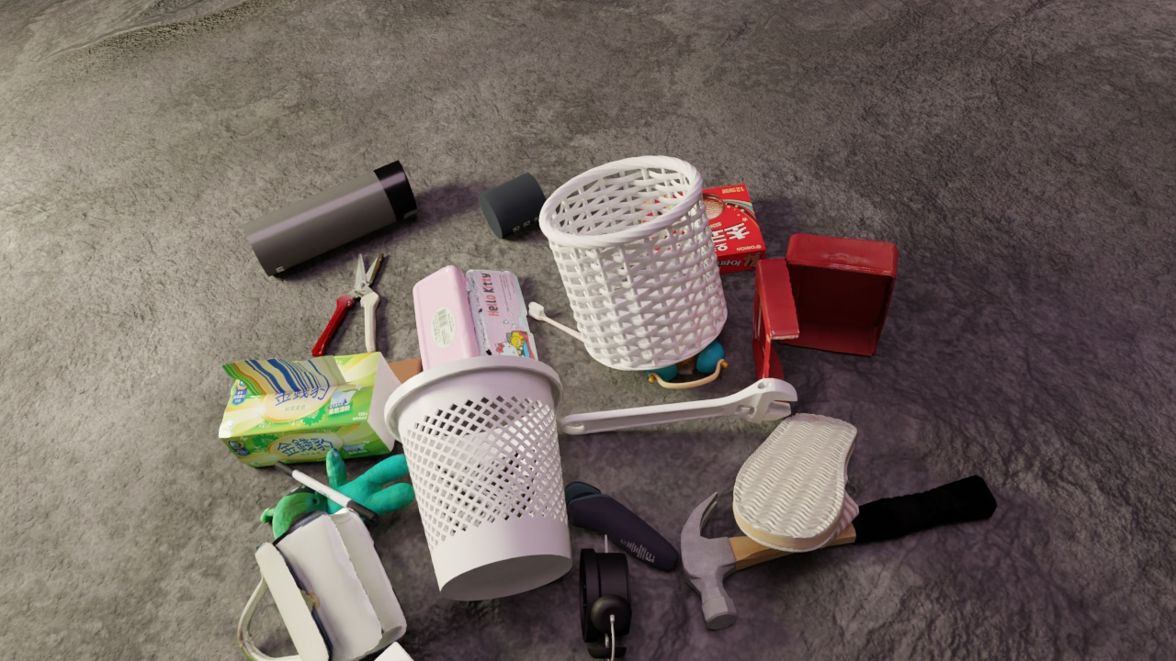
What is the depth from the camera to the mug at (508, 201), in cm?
123.4
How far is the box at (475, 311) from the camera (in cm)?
109.0
